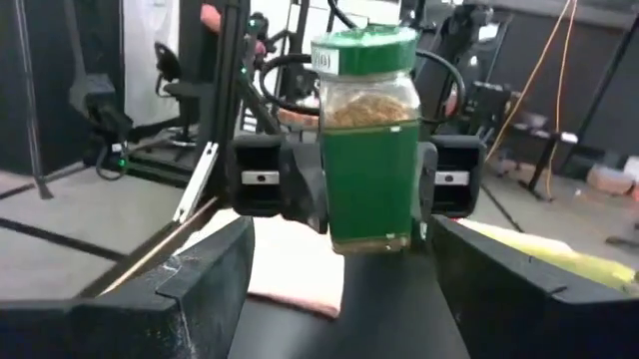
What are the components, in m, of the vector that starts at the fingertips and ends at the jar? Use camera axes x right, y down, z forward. (0.007, -0.067, 0.021)
